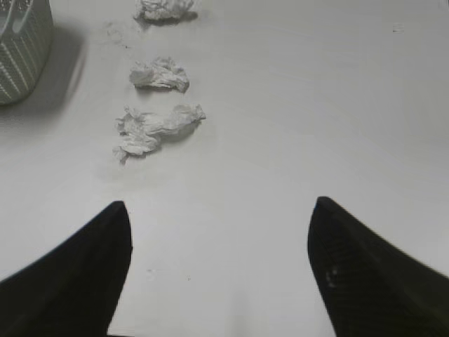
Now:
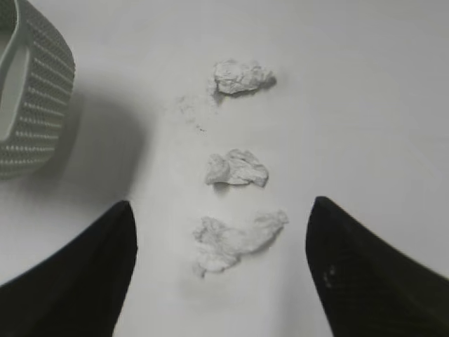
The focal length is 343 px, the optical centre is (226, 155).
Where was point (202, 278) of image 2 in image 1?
[123, 164]
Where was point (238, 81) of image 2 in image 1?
[162, 5]
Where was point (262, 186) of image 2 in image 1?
[183, 92]
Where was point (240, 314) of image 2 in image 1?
[159, 191]
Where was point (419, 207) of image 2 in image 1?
[313, 106]
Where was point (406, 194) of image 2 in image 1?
[303, 97]
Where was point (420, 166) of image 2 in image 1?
[313, 78]
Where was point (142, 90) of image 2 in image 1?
[70, 17]
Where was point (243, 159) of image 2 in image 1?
[166, 66]
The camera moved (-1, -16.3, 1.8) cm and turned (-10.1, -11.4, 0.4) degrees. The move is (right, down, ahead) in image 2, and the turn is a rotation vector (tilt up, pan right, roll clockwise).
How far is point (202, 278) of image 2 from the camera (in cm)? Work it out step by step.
In image 1: (123, 164)
Lens distortion: small
With the camera's turn undone = (123, 164) rotated by (10.1, 11.4, -0.4) degrees = (193, 104)
Disparity in y = 104 - 278 = -174 px
Pixels from centre = 104 - 155 = -51 px
Depth = (focal length * move down - pixels from centre * move ahead) / disparity = (343 * (-16.3) - (-51) * 1.8) / (-174) = (-5590.9 - (-91.8)) / (-174) = -5499.1 / (-174) = 31.6 cm
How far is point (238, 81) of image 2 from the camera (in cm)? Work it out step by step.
In image 1: (162, 5)
Lens distortion: small
With the camera's turn undone = (162, 5) rotated by (10.1, 11.4, -0.4) degrees = (227, -70)
Disparity in y = -70 - 81 = -151 px
Pixels from centre = -70 - 155 = -225 px
Depth = (focal length * move down - pixels from centre * move ahead) / disparity = (343 * (-16.3) - (-225) * 1.8) / (-151) = (-5590.9 - (-405)) / (-151) = -5185.9 / (-151) = 34.3 cm
